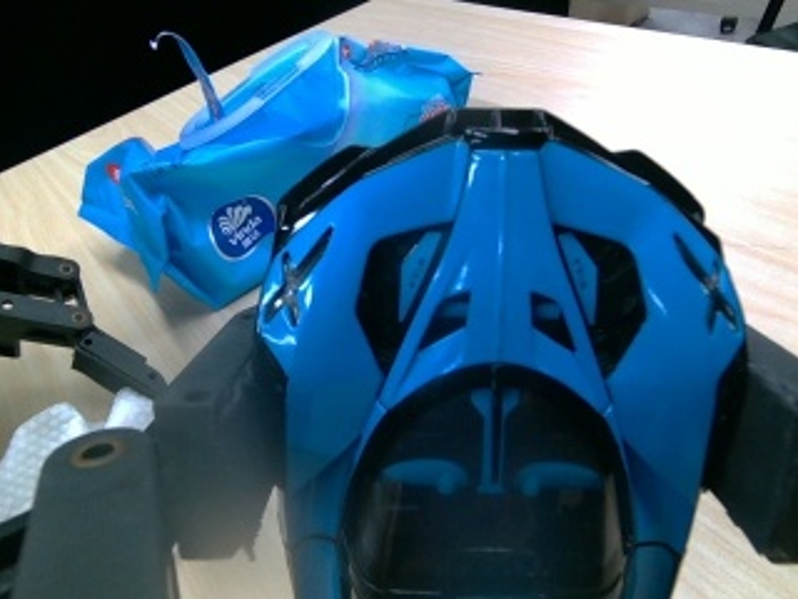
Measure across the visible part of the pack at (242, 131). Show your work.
Real span: about 16.5 cm
Edge pixels: (116, 241), (349, 38)
Span in the image = sqrt((349 - 116)^2 + (241 - 38)^2) = 309 px
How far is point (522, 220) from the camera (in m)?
0.062
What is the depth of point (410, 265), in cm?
6.4
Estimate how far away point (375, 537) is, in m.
0.070
